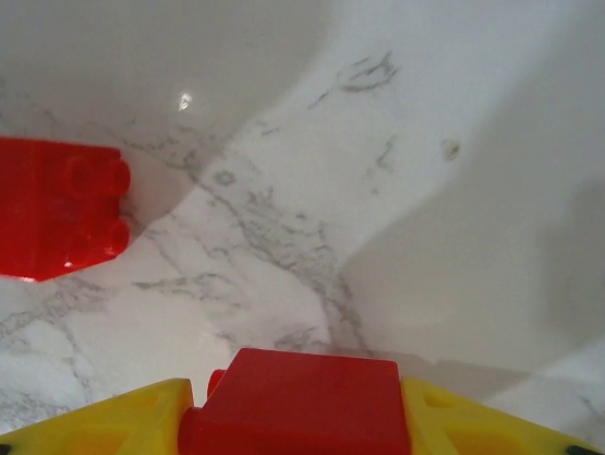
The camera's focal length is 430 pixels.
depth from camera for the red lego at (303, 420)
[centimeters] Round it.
Estimated at 8 centimeters.

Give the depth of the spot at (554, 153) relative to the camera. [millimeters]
I'd say 100 millimeters.

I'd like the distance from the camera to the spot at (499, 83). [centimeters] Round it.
10 centimeters from the camera.

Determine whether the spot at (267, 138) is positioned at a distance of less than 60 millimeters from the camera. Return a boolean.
false

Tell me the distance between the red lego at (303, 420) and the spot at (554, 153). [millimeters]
They're about 81 millimeters apart.

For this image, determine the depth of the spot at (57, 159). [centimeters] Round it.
Looks like 9 centimeters.

